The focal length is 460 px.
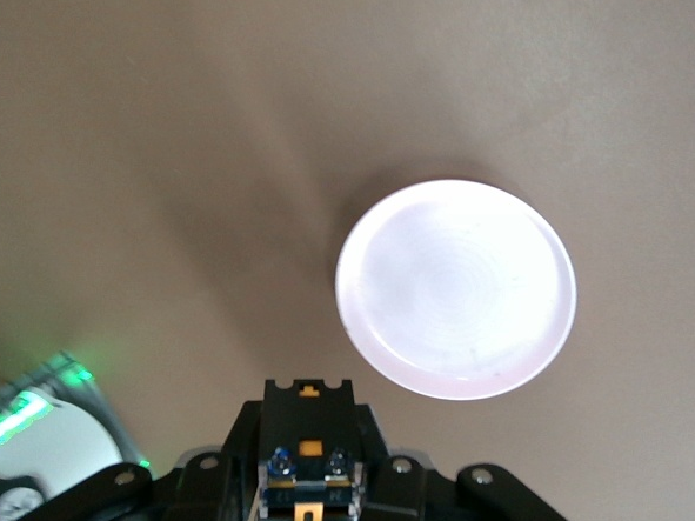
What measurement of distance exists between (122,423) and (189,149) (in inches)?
13.45

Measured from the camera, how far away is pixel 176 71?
15.38 inches

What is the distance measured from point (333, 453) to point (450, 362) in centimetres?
28.5

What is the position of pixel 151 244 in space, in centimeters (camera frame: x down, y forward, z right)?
(-1.6, 44.8, -19.5)

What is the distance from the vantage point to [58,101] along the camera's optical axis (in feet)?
1.418

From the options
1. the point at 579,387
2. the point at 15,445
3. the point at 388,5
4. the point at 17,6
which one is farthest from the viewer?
the point at 15,445

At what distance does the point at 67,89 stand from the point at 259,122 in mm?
201

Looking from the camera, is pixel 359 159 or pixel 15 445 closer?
pixel 359 159

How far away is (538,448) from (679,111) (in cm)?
28.5

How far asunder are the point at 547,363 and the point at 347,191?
210 mm

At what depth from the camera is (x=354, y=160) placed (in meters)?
0.369

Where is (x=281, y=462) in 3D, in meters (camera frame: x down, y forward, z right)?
(0.054, 0.121, -0.018)

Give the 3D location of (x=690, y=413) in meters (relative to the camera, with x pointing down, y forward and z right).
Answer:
(0.119, 0.352, 0.267)

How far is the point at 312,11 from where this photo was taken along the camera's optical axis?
347mm

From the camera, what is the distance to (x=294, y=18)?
0.352 m

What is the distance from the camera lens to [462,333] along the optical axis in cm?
38.1

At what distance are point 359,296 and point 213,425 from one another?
23.7cm

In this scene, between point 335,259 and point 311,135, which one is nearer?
point 311,135

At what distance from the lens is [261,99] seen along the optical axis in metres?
0.377

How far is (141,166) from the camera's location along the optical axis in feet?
1.398

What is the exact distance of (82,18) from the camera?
0.401 metres

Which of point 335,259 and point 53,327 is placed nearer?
point 335,259

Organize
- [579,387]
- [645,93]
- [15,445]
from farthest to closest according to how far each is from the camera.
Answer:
[15,445], [579,387], [645,93]
